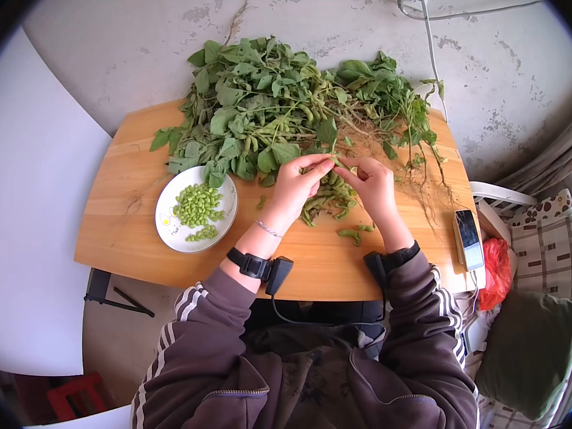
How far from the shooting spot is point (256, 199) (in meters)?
0.476

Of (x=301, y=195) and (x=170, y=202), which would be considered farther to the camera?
(x=170, y=202)

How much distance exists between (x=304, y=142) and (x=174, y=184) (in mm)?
326

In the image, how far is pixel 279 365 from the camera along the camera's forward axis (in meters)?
0.269

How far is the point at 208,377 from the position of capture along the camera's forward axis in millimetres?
208

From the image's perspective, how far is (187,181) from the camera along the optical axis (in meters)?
0.481

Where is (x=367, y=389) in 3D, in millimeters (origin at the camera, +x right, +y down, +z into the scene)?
(103, 222, 199)

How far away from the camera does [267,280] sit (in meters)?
0.373

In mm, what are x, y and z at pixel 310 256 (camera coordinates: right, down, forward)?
(49, 83, 432)

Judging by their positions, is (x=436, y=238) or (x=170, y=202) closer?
(x=436, y=238)

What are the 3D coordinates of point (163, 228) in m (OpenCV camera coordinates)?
(-0.272, 0.029, 0.433)

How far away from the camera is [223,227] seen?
1.450ft

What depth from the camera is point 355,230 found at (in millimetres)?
432

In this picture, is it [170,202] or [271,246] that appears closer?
[271,246]

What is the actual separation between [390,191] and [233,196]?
30.7 cm

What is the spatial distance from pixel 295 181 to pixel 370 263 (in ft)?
0.651

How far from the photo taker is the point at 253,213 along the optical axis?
462mm

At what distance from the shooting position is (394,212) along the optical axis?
13.53 inches

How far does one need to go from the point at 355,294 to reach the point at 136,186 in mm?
608

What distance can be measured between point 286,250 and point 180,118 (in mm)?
526

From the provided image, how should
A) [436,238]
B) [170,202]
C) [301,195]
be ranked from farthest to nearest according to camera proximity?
[170,202] → [436,238] → [301,195]

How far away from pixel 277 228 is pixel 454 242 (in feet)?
1.377

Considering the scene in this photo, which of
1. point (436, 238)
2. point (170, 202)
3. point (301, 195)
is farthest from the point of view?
point (170, 202)
